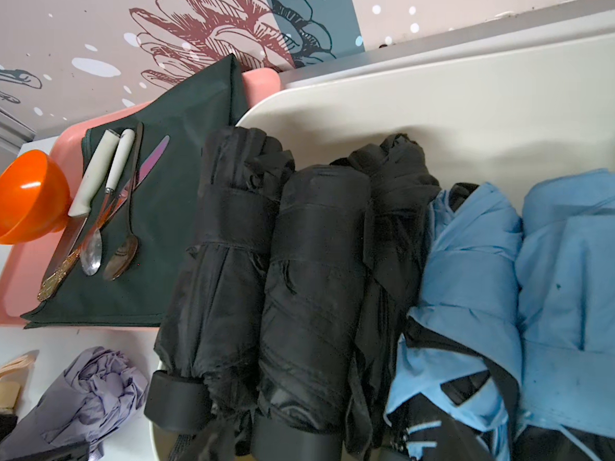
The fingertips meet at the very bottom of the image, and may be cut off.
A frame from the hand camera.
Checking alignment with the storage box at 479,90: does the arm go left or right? Right
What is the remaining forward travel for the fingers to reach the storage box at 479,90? About 18.4 cm
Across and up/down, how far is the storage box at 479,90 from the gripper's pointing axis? Right by 9.5 cm; up by 6.6 cm
